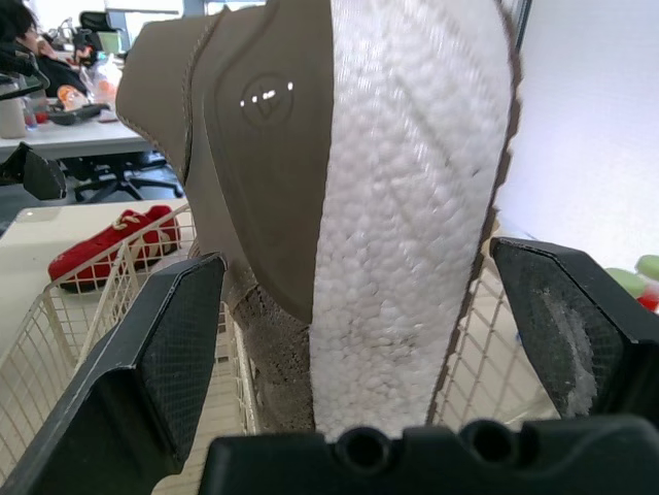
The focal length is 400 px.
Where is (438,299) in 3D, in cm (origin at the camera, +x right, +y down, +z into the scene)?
(2.4, 1.2, 9.1)

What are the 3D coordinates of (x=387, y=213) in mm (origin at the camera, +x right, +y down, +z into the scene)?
(12, -7, 81)

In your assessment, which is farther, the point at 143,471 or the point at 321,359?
the point at 321,359

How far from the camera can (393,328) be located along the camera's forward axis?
0.091 meters

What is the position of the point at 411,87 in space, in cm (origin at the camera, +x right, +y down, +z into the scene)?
(1.6, -3.1, 7.8)

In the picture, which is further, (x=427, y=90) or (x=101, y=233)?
(x=101, y=233)

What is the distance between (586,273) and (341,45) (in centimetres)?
6.3

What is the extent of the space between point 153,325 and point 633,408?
0.076m

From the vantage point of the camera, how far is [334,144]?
3.28 inches

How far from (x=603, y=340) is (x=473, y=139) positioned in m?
0.043

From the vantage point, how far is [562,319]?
0.238 ft

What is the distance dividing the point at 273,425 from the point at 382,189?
81 millimetres

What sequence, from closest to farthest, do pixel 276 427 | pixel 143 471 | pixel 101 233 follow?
pixel 143 471, pixel 276 427, pixel 101 233

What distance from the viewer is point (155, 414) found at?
6.4 centimetres

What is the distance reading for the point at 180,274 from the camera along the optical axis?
7.8cm

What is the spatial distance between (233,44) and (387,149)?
4.7 centimetres

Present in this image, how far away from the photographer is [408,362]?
0.313 ft

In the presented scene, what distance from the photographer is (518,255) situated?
0.086 metres

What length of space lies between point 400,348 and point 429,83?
0.057 meters

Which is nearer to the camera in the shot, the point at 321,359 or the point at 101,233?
the point at 321,359

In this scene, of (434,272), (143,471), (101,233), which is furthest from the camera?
(101,233)

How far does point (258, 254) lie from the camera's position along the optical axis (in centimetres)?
9.8

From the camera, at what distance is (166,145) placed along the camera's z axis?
120 mm
